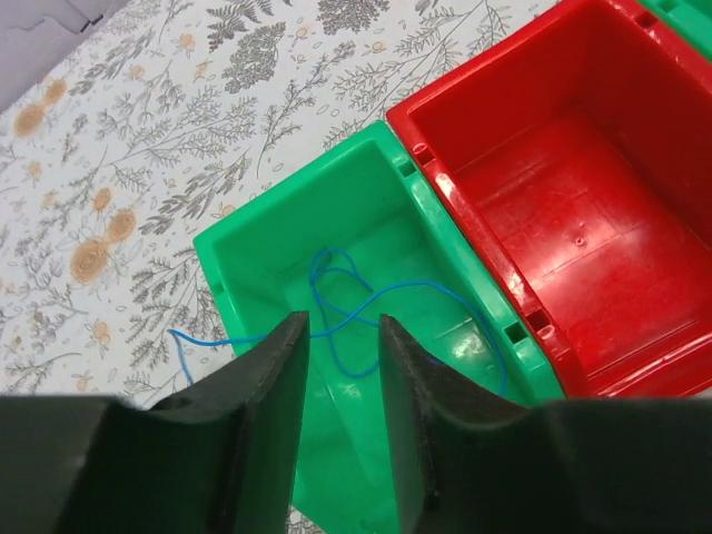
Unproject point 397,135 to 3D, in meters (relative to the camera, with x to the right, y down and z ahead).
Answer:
(0.025, -0.067, 0.214)

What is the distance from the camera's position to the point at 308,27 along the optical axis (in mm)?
358

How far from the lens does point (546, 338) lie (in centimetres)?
16.7

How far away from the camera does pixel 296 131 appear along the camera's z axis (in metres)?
0.332

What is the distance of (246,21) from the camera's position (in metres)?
0.384

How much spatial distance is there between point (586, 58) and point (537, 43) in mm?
36

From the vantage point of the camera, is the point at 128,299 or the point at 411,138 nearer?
the point at 411,138

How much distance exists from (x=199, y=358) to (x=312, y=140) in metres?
0.178

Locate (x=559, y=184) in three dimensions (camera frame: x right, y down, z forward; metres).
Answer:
(0.126, -0.052, 0.257)

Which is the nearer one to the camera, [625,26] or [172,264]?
[625,26]

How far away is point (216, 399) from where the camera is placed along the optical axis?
7.4 cm

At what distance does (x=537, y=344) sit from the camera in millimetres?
168

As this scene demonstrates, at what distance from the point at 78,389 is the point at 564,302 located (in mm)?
348

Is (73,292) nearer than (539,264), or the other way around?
(539,264)

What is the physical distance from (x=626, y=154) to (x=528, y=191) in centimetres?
5.6

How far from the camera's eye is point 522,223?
25.8 cm

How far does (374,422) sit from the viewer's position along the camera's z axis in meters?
0.254

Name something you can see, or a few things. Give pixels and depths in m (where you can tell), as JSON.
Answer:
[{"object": "red bin", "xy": [467, 61], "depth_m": 0.216}, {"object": "blue wire", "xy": [324, 273]}]
